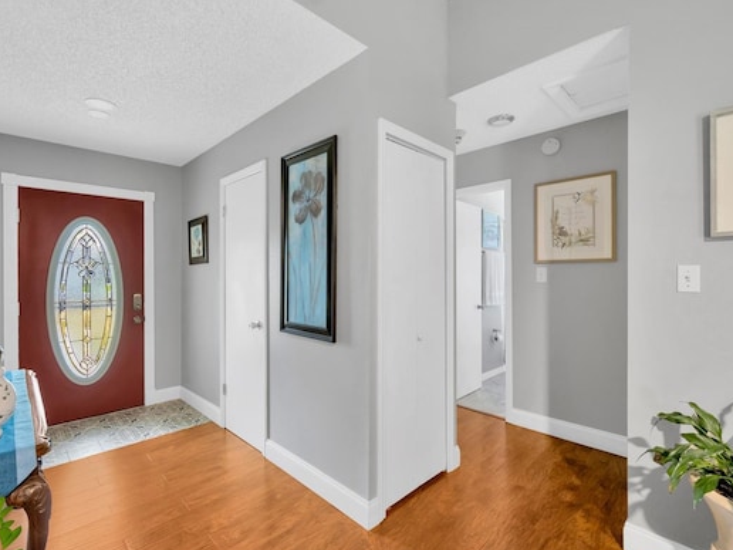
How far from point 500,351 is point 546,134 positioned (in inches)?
109

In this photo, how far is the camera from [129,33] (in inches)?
72.1

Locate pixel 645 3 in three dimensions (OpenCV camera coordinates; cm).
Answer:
(123, -120, 182)

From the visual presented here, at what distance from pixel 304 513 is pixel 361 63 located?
2.39m

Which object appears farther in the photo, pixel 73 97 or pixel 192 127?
pixel 192 127

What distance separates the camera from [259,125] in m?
2.86

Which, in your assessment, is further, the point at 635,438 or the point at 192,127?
the point at 192,127

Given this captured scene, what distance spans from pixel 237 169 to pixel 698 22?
2757 mm

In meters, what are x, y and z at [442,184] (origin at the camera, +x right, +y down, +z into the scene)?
(0.47, -0.57, 2.53)

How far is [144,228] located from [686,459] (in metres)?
4.14

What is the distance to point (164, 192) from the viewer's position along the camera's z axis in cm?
389

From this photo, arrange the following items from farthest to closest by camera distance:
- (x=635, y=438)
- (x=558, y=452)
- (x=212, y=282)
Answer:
1. (x=212, y=282)
2. (x=558, y=452)
3. (x=635, y=438)

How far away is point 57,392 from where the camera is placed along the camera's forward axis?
128 inches

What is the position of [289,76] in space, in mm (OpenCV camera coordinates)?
(-449, -1144, 2272)

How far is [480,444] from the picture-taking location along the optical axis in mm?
3009

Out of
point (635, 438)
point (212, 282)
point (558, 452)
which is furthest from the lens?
point (212, 282)

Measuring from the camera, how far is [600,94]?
2560 mm

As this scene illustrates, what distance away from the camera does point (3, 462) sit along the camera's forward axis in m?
1.23

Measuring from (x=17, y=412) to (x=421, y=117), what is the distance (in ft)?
8.03

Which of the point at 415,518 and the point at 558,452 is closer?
the point at 415,518

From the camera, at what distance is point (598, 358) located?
2.95 metres

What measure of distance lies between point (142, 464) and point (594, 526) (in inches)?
107

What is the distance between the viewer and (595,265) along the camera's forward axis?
2965 mm
